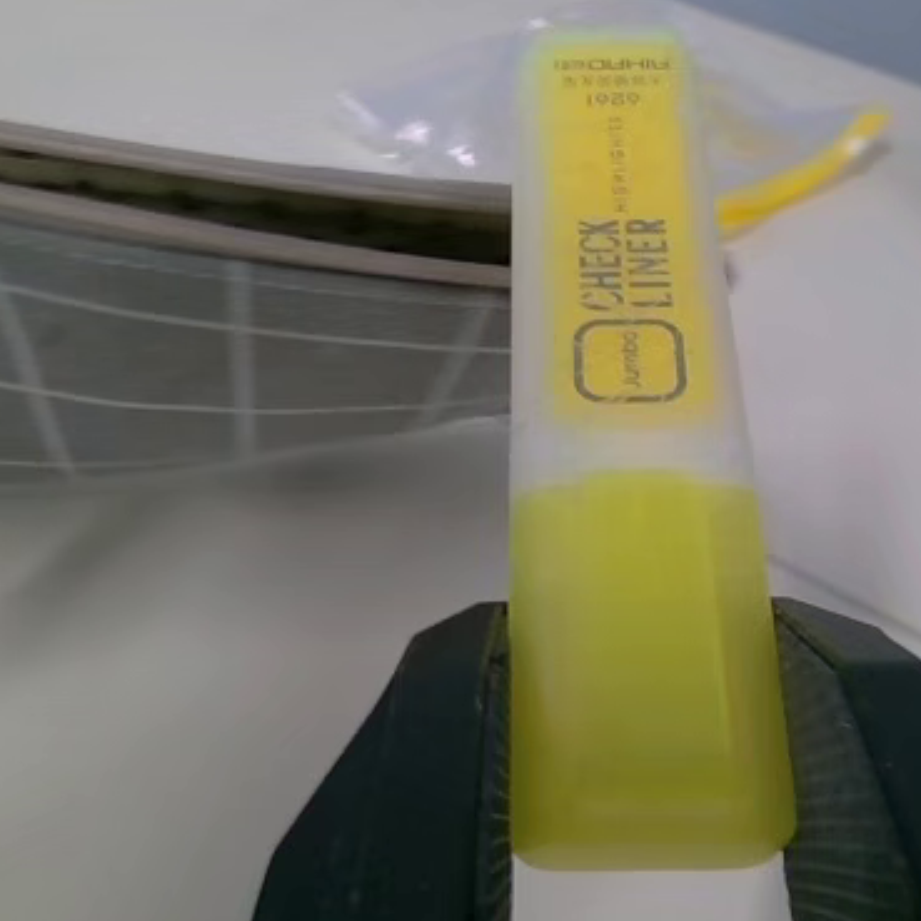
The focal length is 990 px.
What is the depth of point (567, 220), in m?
0.122
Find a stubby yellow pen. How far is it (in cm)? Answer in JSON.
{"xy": [635, 458], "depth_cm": 10.2}
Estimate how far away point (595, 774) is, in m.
0.085
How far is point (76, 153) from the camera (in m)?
0.141
